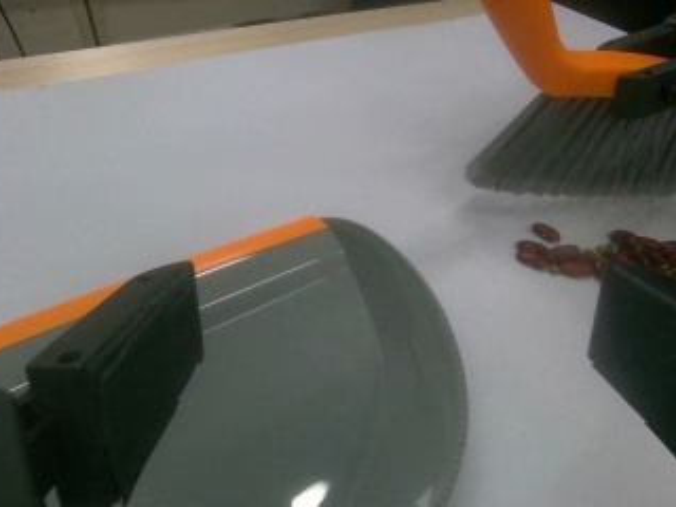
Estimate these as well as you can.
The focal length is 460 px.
Operator: Figure out the depth difference between the point at [17, 286] and the closer point at [670, 372]
Reply in plain English.
Robot: I'd say 0.126 m.
Operator: Figure out the depth difference between the point at [505, 81] and the closer point at [290, 227]
Reply in plain English.
Robot: I'd say 0.163 m.
Operator: Figure out the depth difference between the point at [81, 140] and the closer point at [9, 364]
Reply in plain English.
Robot: I'd say 0.110 m.
Operator: Kindly provide the distance between the point at [81, 140] and the point at [505, 81]. Reply in plain English.
Robot: Straight line: 0.333 m.
Operator: I want to know how far the point at [601, 180] is from the camera. Reply in plain English.
Robot: 0.254 m.
